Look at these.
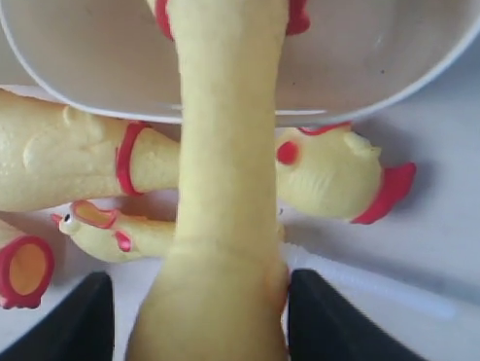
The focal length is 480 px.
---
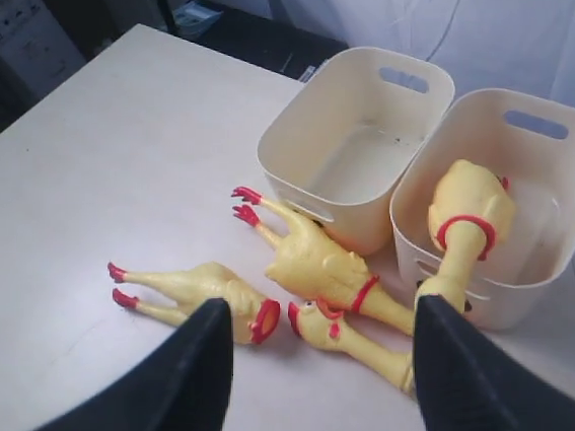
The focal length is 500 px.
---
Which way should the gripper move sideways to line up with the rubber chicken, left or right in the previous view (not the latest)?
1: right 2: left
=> 1: right
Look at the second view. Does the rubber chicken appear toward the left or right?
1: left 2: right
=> 2: right
